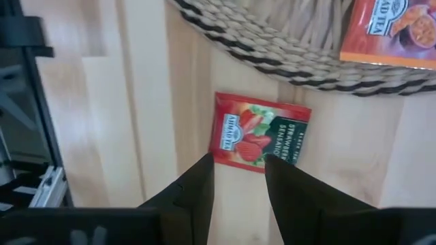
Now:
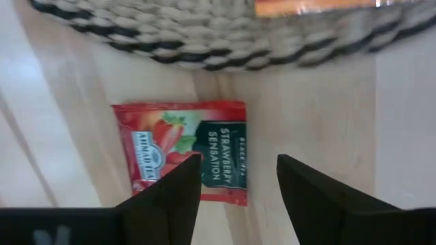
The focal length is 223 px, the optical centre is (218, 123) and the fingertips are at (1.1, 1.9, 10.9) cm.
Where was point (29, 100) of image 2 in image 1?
[151, 76]
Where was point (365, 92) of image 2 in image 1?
[393, 120]
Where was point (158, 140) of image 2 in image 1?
[242, 123]
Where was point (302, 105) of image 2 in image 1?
[348, 119]
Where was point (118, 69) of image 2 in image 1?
[227, 69]
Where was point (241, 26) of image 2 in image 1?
[324, 61]
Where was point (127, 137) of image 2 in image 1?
[219, 116]
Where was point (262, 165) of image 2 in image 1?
[310, 155]
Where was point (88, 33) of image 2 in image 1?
[216, 41]
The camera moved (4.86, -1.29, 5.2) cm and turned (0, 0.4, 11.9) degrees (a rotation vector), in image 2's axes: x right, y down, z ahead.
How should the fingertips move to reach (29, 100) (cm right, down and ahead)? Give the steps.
In image 1: (151, 76)
Lens distortion: small
With the camera's turn undone = (151, 76) rotated by (0, -0.4, -11.9) degrees = (141, 91)
Parallax in x = 141 - 29 = 112 px
Pixels from centre = 141 - 218 = -77 px
Depth = (focal length * move right - pixels from centre * move ahead) / parallax = (223 * 4.86 - (-77) * 5.2) / 112 = (1083.78 - (-400.4)) / 112 = 1484.18 / 112 = 13.3 cm
Right of the camera ≈ -11.5 cm
Down from the camera ≈ -1.4 cm
Offset = (right, down, depth) - fingertips = (-11.5, -1.4, 13.3) - (1.1, 1.9, 10.9) = (-12.6, -3.3, 2.4) cm
Would closing now pinch that exact spot? no
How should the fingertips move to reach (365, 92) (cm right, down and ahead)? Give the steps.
In image 1: (393, 120)
Lens distortion: small
With the camera's turn undone = (393, 120) rotated by (0, -0.4, -11.9) degrees = (386, 84)
Parallax in x = 386 - 365 = 21 px
Pixels from centre = 386 - 218 = 168 px
Depth = (focal length * move right - pixels from centre * move ahead) / parallax = (223 * 4.86 - 168 * 5.2) / 21 = (1083.78 - 873.6) / 21 = 210.18 / 21 = 10.0 cm
Right of the camera = (x - centre x) * depth / focal length = (365 - 218) * 10.0 / 223 = 6.6 cm
Down from the camera = (y - centre y) * depth / focal length = (92 - 123) * 10.0 / 223 = -1.4 cm
Offset = (right, down, depth) - fingertips = (6.6, -1.4, 10.0) - (1.1, 1.9, 10.9) = (5.5, -3.3, -0.9) cm
Would closing now pinch that exact spot? no
